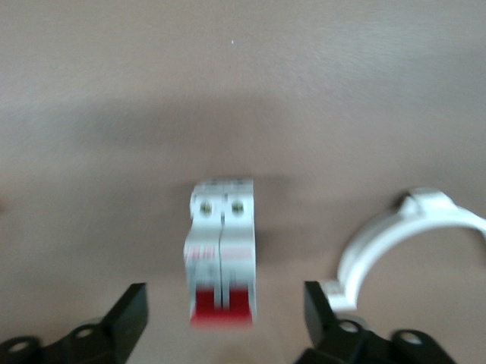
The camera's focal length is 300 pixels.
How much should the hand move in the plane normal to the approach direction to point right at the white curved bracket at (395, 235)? Right by 11.0 cm, up by 2.2 cm
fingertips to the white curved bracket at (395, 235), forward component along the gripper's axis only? 3.1 cm
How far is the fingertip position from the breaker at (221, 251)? 3.1 cm
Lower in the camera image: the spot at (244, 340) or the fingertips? The spot at (244, 340)
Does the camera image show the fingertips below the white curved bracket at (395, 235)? Yes
